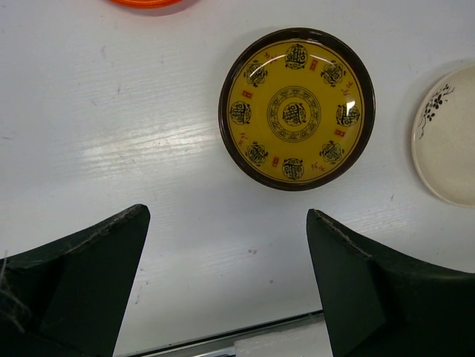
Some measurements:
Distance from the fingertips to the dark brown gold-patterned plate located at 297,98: 18.6 centimeters.
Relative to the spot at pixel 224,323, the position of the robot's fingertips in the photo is higher.
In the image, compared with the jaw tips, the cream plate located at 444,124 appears higher.
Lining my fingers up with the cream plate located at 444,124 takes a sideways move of 22.9 centimeters right.
